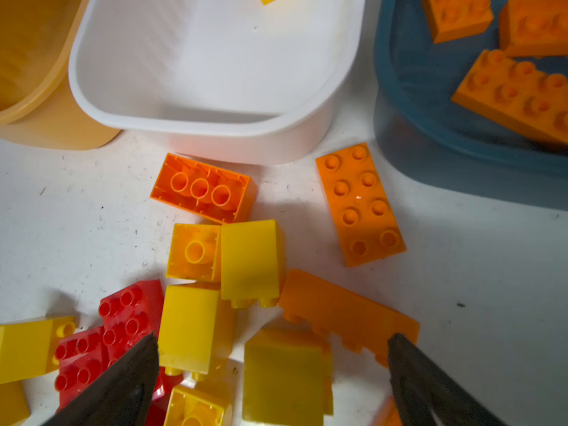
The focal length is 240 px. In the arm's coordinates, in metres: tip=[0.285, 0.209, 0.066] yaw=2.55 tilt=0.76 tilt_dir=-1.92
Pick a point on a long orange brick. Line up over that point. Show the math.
Long orange brick: at (337, 311)
Where the gripper would land: (289, 328)
Error right in the picture ≈ 0.025 m
Error up in the picture ≈ 0.011 m
Picture right, in the arm's axes = (cos(yaw), sin(yaw)) = (cos(2.55), sin(2.55)) = (-0.830, 0.558)
Picture up, in the arm's axes = (-sin(yaw), cos(yaw)) = (-0.558, -0.830)
Move = error right * picture right + error up * picture up = 0.025 * (-0.830, 0.558) + 0.011 * (-0.558, -0.830) = (-0.027, 0.005) m
Target = tip + move = (0.285, 0.209) + (-0.027, 0.005) = (0.258, 0.214) m
Distance to move = sqrt((-0.027)^2 + 0.005^2) = 0.027 m
Lined up before moving (within 0.02 m)? 0.027 >= 0.02, so no
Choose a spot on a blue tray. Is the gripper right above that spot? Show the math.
Blue tray: at (446, 145)
Where the gripper would land: (289, 328)
Error right in the picture ≈ 0.068 m
Error up in the picture ≈ 0.070 m
Picture right, in the arm's axes = (cos(yaw), sin(yaw)) = (cos(2.55), sin(2.55)) = (-0.830, 0.558)
Picture up, in the arm's axes = (-sin(yaw), cos(yaw)) = (-0.558, -0.830)
Move = error right * picture right + error up * picture up = 0.068 * (-0.830, 0.558) + 0.070 * (-0.558, -0.830) = (-0.096, -0.020) m
Target = tip + move = (0.285, 0.209) + (-0.096, -0.020) = (0.189, 0.189) m
Distance to move = sqrt((-0.096)^2 + (-0.020)^2) = 0.098 m
Lined up (within 0.02 m)? 0.098 >= 0.02, so no
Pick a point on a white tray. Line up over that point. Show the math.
White tray: at (223, 77)
Where the gripper would land: (289, 328)
Error right in the picture ≈ -0.054 m
Error up in the picture ≈ 0.171 m
Picture right, in the arm's axes = (cos(yaw), sin(yaw)) = (cos(2.55), sin(2.55)) = (-0.830, 0.558)
Picture up, in the arm's axes = (-sin(yaw), cos(yaw)) = (-0.558, -0.830)
Move = error right * picture right + error up * picture up = -0.054 * (-0.830, 0.558) + 0.171 * (-0.558, -0.830) = (-0.051, -0.172) m
Target = tip + move = (0.285, 0.209) + (-0.051, -0.172) = (0.234, 0.037) m
Distance to move = sqrt((-0.051)^2 + (-0.172)^2) = 0.179 m
Lined up before moving (within 0.02 m)? 0.179 >= 0.02, so no
